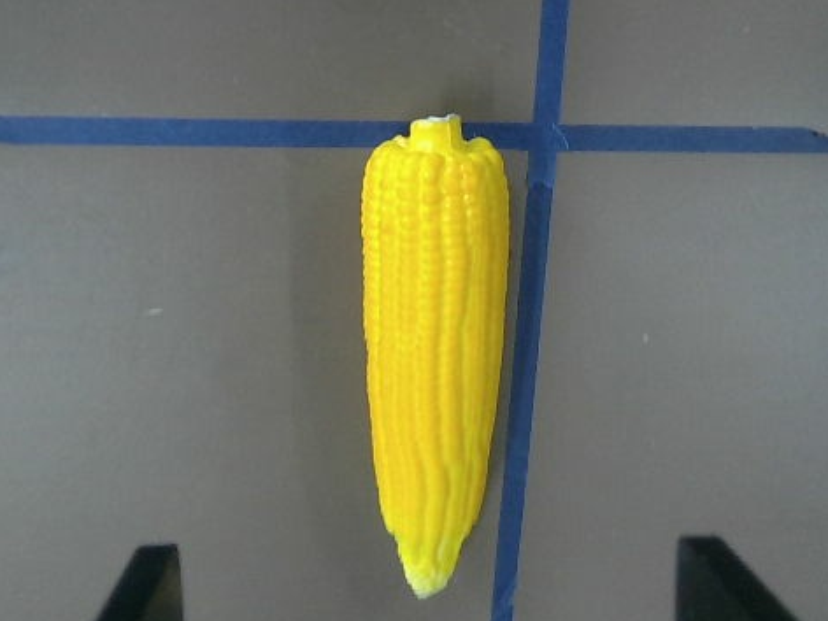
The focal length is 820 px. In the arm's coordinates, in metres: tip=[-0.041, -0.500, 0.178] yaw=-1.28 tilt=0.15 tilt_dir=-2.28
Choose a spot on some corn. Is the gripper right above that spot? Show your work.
Corn: pixel (434, 371)
Going straight down, the gripper lands at: (370, 350)
Error right in the picture ≈ 0.020 m
Error up in the picture ≈ -0.003 m
Picture right, in the arm's axes = (cos(yaw), sin(yaw)) = (cos(-1.28), sin(-1.28)) = (0.287, -0.958)
Picture up, in the arm's axes = (-sin(yaw), cos(yaw)) = (0.958, 0.287)
Move = error right × picture right + error up × picture up = 0.020 × (0.287, -0.958) + (-0.003) × (0.958, 0.287) = (0.003, -0.020) m
Target = tip + move = (-0.041, -0.500) + (0.003, -0.020) = (-0.038, -0.520) m
Length of the move = √(0.003² + (-0.020)²) = 0.02022 m
Lined up (within 0.02 m)? 0.02022 ≥ 0.02, so no
